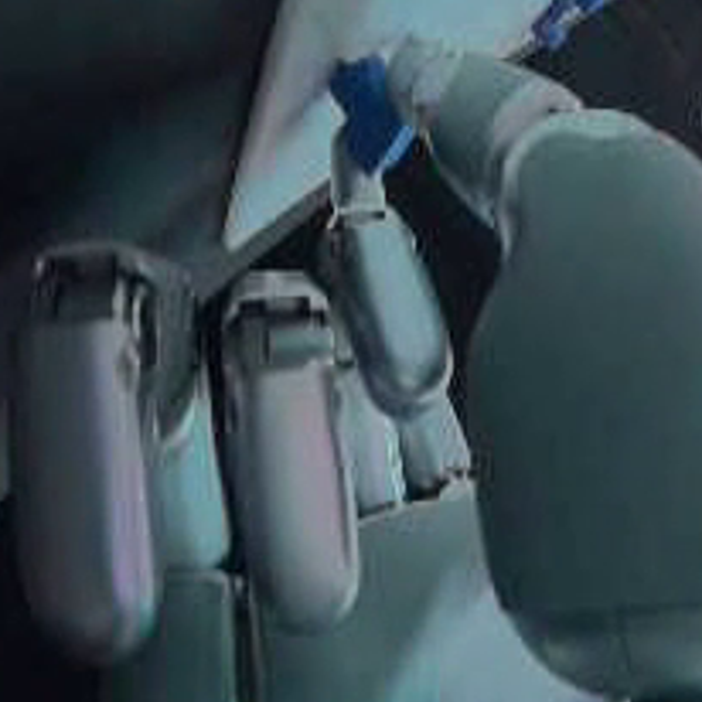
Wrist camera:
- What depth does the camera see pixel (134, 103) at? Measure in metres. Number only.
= 0.082
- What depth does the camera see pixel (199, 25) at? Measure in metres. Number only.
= 0.077
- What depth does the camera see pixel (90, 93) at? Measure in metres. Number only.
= 0.071
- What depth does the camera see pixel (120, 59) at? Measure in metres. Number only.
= 0.070
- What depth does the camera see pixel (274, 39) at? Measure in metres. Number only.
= 0.092
